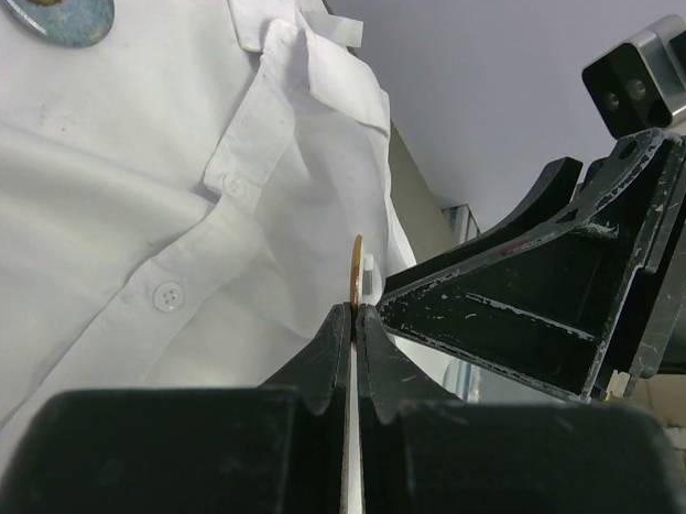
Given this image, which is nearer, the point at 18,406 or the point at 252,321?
the point at 18,406

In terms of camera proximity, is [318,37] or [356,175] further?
[318,37]

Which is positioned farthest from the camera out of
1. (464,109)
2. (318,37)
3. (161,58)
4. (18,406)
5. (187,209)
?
(464,109)

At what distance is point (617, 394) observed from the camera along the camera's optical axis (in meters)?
0.15

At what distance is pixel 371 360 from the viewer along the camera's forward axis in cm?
9.2

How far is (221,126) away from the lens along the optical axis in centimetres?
20.1

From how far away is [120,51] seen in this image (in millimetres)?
164

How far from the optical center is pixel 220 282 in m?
0.18

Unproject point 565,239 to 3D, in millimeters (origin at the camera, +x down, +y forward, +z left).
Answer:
(-7, 159, -84)

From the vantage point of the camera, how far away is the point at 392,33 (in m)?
0.34

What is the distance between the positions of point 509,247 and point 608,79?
0.11m

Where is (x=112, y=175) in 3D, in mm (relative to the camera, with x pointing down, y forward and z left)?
(-27, 141, 75)

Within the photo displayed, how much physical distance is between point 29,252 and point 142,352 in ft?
0.16

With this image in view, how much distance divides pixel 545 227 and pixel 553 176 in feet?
0.19

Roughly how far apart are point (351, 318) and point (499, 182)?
14.82 inches

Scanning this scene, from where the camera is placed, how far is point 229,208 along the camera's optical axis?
0.17 m

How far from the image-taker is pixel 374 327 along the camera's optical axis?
0.12m
